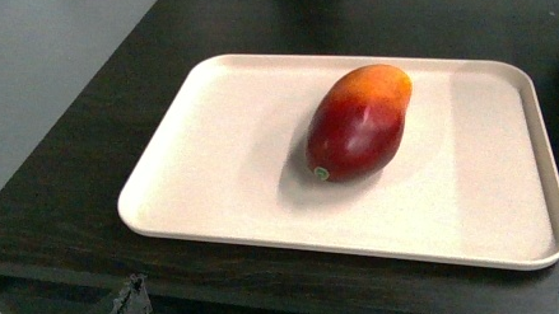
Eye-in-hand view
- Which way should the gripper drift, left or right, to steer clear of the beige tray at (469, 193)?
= left
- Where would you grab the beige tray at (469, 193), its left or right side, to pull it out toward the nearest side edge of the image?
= right
